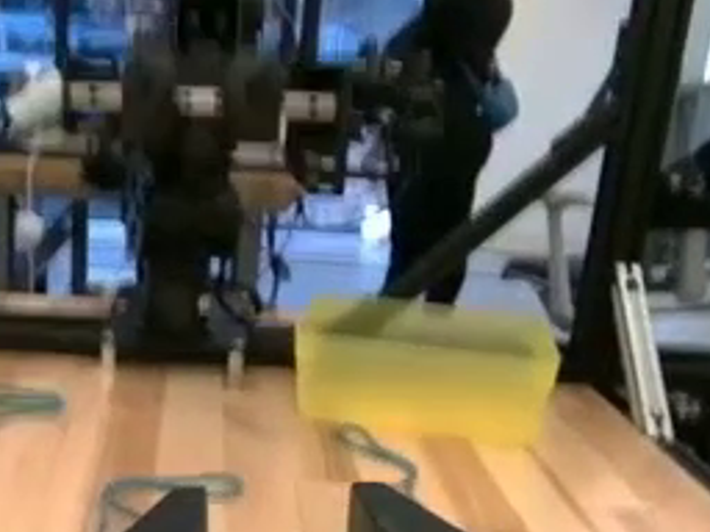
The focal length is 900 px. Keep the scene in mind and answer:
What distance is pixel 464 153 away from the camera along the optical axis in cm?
235.5

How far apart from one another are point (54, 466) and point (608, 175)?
1.667 ft

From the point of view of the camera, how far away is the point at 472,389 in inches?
25.78

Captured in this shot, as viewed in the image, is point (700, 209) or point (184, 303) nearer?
point (184, 303)

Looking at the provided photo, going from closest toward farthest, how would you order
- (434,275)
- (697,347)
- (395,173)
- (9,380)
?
1. (9,380)
2. (434,275)
3. (697,347)
4. (395,173)

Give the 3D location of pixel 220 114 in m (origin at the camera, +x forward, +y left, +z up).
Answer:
(0.585, 0.088, 0.096)

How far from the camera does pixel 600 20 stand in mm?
4158

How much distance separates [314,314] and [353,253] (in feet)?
9.951

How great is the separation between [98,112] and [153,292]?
208 mm

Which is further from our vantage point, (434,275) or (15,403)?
(434,275)

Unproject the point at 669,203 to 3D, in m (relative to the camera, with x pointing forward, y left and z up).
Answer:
(0.956, -0.303, 0.057)

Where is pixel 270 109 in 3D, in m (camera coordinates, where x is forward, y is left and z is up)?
(0.573, 0.055, 0.097)

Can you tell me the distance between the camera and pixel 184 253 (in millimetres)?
746

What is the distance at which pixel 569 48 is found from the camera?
4.152 m

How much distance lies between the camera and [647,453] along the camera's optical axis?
0.684 m

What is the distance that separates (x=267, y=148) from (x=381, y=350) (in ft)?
0.562

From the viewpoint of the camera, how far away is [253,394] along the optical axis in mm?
704

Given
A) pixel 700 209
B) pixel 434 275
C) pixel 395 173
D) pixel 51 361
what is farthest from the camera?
pixel 395 173

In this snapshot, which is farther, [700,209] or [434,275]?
[700,209]

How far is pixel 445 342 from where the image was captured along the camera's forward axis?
76.5cm

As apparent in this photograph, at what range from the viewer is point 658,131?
2.548ft

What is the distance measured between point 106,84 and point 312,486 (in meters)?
0.293

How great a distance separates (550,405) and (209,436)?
29.3 cm
